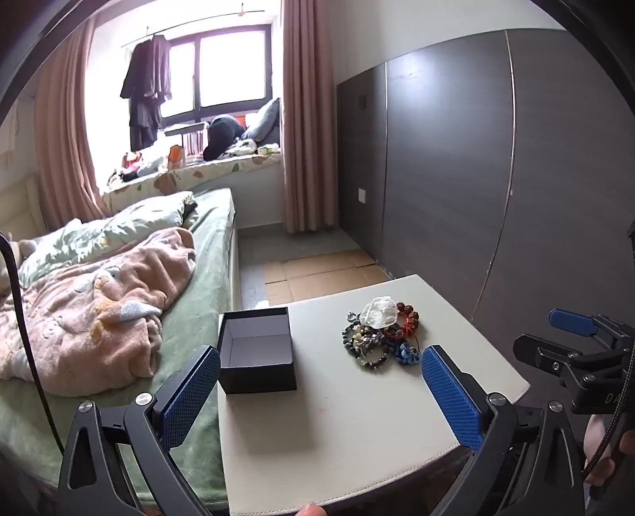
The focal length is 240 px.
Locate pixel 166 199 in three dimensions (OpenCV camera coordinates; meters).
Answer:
(-0.677, -0.337, 0.892)

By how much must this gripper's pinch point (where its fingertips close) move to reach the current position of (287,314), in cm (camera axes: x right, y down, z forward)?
(-5.0, 2.4, 24.4)

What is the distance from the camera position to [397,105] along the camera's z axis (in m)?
0.911

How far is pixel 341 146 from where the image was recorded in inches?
63.87

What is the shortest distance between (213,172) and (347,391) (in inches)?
69.03

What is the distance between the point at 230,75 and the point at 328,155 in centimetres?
167.1

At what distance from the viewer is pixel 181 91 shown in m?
1.757

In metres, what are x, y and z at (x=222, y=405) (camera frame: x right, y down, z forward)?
(-0.133, 0.177, 0.282)

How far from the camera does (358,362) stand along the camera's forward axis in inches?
13.80

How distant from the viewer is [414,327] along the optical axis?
1.252 feet

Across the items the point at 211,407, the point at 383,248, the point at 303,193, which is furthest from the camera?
the point at 303,193

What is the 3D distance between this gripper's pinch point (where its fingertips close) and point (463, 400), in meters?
0.082

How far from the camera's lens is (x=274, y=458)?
22.2cm

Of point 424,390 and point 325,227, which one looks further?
point 325,227

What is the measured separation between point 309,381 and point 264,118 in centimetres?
203.6

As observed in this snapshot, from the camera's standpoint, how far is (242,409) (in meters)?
0.280

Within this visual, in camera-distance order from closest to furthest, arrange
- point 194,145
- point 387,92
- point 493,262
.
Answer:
point 493,262
point 387,92
point 194,145

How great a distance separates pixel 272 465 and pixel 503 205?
830 millimetres

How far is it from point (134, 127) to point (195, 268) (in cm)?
191.1

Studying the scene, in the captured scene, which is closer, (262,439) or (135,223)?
(262,439)

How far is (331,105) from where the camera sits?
145.0 cm

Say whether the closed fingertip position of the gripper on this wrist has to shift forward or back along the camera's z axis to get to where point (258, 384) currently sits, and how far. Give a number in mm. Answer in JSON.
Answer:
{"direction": "forward", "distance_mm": 163}

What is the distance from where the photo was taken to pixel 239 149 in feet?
5.481

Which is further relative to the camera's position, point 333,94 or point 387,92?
point 333,94

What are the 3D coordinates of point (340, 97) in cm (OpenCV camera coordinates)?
(15.4, -130.9, 144.4)

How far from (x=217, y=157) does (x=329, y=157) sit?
897 millimetres

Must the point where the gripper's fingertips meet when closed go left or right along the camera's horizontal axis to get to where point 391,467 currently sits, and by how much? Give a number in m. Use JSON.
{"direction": "right", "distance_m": 0.082}
